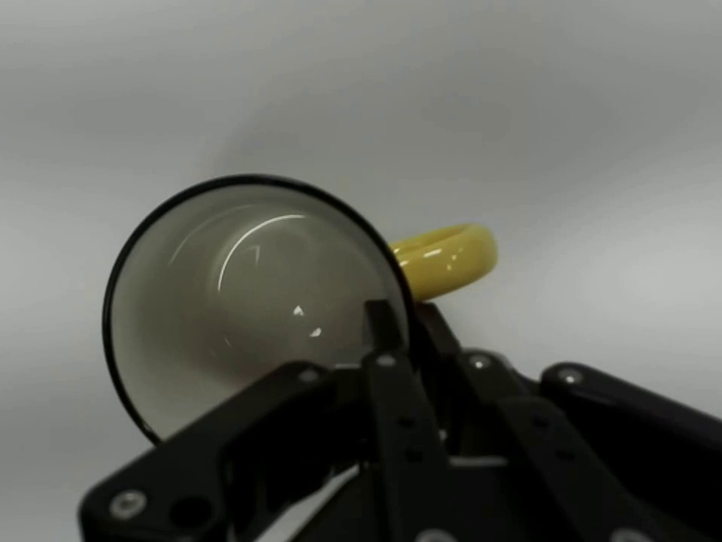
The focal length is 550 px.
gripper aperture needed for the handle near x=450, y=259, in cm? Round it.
2 cm
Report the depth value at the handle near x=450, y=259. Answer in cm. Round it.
18 cm
